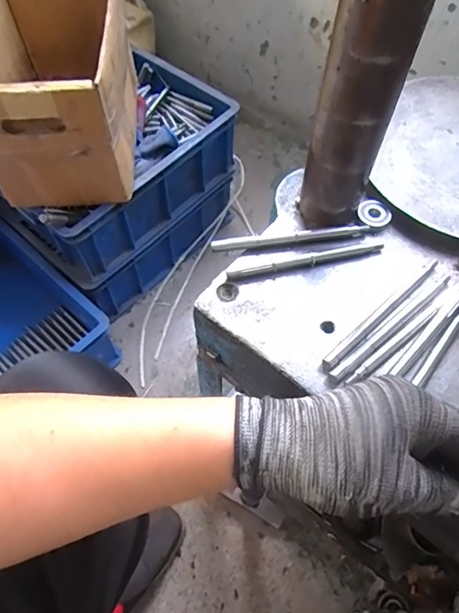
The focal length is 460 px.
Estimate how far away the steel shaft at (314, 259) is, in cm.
46.3
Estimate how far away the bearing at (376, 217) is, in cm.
48.3
